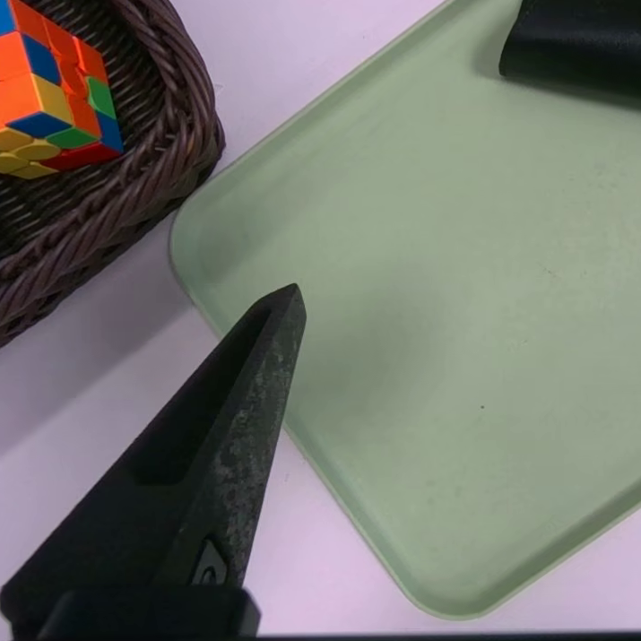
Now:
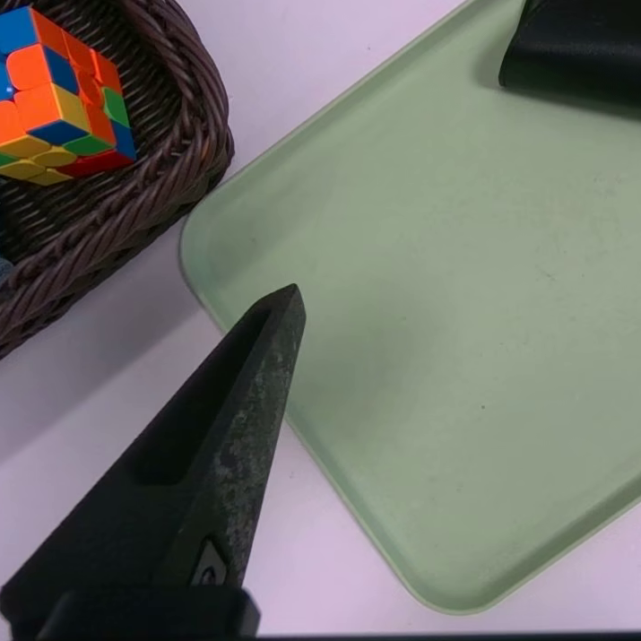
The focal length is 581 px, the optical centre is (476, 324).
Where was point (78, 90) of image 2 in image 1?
[60, 80]
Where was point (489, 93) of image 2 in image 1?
[490, 83]
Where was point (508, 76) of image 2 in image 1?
[509, 65]
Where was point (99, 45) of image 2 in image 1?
[83, 32]
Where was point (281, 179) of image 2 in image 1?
[273, 173]
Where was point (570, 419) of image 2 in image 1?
[571, 420]
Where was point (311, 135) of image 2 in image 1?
[304, 127]
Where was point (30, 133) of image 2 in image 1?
[9, 125]
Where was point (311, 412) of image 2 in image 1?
[306, 413]
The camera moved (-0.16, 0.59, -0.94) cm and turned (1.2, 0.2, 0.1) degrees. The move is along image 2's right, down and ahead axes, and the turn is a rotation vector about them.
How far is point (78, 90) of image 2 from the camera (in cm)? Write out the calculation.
Match in image 1: (60, 80)
Lens distortion: too large to triangulate
Estimated depth ≈ 26.9 cm
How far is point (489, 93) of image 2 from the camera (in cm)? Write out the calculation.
Match in image 1: (490, 83)
Lens distortion: small
Corrected for the turn = (490, 83) rotated by (-1.2, -0.2, -0.1) degrees = (487, 97)
Parallax in y = 97 - 93 = 4 px, too small to triangulate
Estimated depth ≈ 31.9 cm
